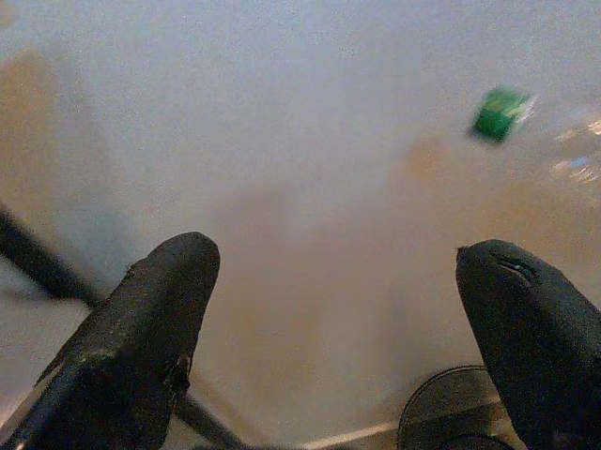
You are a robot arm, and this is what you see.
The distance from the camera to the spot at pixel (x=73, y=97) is 245 mm.
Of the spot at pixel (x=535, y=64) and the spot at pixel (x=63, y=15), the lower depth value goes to the spot at pixel (x=63, y=15).
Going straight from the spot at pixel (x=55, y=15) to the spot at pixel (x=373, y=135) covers 214 mm.
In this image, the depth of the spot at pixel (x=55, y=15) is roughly 216 mm.
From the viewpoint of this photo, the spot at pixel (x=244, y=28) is 237 mm away.
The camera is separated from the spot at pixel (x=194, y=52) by 241 mm.
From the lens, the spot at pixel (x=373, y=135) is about 298 mm away.
